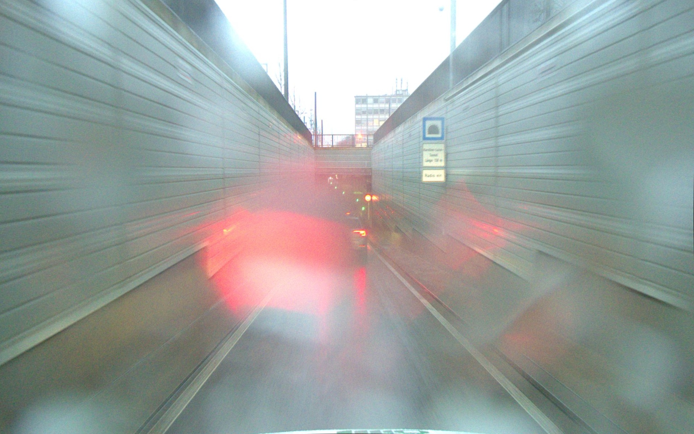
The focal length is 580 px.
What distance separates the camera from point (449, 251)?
1500 cm

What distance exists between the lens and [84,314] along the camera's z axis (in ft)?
14.6

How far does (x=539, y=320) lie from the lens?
8.26 metres

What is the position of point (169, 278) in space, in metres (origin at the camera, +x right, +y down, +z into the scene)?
(-2.16, 0.73, 6.90)

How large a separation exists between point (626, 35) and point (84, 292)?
544 cm

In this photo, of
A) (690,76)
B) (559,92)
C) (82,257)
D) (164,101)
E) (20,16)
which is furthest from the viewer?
(559,92)

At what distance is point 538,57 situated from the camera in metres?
8.36

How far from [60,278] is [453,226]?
11874mm

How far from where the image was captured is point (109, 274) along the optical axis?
4.96m

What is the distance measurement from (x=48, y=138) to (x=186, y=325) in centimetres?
401

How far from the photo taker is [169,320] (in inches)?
269

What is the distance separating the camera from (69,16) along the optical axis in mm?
4272

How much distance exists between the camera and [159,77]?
6.44 metres

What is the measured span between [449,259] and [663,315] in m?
9.80

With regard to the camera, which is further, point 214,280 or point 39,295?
point 214,280

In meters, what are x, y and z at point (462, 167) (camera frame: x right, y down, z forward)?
(2.81, -1.12, 14.96)

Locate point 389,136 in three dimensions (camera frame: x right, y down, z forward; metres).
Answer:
(0.95, -1.90, 15.07)

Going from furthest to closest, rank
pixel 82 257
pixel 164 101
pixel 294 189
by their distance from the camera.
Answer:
pixel 294 189 > pixel 164 101 > pixel 82 257

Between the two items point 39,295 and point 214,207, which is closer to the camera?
point 39,295

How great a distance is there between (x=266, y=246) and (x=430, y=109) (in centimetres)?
678

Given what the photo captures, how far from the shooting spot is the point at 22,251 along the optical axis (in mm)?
3576

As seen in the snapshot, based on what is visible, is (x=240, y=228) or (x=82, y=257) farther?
(x=240, y=228)

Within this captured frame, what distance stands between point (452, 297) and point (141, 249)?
34.1 feet
